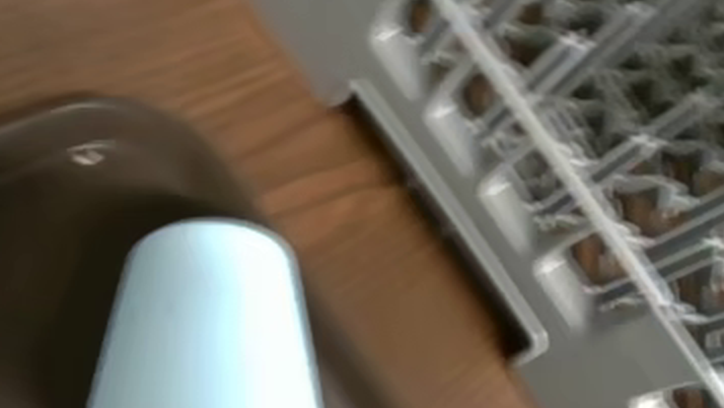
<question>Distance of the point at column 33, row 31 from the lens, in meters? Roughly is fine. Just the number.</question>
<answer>0.30</answer>
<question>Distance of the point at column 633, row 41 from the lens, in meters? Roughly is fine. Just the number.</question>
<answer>0.41</answer>
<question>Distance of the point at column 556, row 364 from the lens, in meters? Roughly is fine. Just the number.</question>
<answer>0.28</answer>
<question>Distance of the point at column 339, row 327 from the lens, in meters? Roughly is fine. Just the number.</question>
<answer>0.29</answer>
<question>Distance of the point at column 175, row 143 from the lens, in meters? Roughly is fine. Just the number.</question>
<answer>0.29</answer>
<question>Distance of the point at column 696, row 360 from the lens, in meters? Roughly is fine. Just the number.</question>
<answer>0.23</answer>
